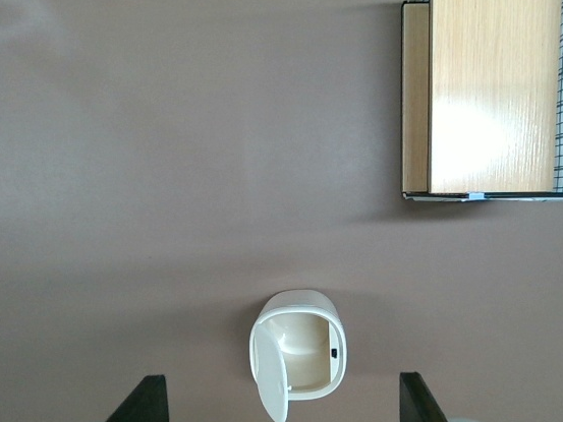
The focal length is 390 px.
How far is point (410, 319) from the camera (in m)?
0.672
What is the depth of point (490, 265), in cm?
66.3
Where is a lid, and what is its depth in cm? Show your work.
Pixel: (272, 369)
Endpoints: (269, 331), (273, 419)
Size in pixels = sqrt((273 - 269)^2 + (419 - 331)^2) = 88 px
Physical size: about 10.9 cm
Distance = focal length * physical size / size in pixels = 390 * 10.9 / 88 = 48.3 cm
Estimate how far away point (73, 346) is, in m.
0.674
